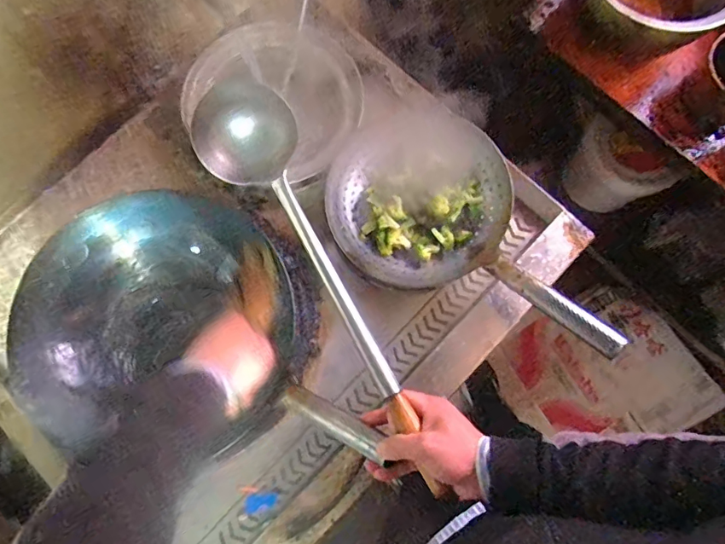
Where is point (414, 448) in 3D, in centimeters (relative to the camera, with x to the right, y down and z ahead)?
(5.3, 18.0, 50.3)

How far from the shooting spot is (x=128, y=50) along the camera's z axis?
0.787 m

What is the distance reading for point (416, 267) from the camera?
79.5cm

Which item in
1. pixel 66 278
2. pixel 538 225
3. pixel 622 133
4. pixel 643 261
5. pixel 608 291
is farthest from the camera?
pixel 608 291

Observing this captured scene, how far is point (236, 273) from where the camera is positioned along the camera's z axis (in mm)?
711

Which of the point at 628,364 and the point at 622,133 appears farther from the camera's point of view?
the point at 628,364

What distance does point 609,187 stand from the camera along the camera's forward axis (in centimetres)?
118.2

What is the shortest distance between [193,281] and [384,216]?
32.6 centimetres

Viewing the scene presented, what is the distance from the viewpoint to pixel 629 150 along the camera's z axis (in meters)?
1.018

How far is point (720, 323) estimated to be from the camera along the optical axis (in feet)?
4.034

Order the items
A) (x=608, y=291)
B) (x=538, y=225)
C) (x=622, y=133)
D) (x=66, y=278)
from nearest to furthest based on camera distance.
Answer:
(x=66, y=278)
(x=538, y=225)
(x=622, y=133)
(x=608, y=291)

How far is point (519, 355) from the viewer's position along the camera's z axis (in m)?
1.513

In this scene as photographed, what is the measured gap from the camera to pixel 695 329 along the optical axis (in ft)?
4.305

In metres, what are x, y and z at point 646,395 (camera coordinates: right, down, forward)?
(0.892, 0.386, 1.542)

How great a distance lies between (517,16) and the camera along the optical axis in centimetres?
103.2

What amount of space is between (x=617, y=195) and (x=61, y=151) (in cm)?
117.8

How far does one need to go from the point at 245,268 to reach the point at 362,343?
257 mm

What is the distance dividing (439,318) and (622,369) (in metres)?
1.033

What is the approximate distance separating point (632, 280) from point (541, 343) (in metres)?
0.319

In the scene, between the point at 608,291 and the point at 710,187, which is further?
the point at 608,291

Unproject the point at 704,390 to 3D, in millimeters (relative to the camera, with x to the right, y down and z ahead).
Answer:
(1007, 348, 1450)

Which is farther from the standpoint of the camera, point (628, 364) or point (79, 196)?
point (628, 364)

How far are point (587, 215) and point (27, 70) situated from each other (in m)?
1.268
